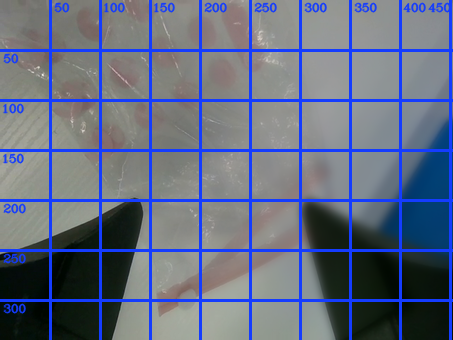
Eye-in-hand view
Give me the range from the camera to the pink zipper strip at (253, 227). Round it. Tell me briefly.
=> Estimated at 12 in.
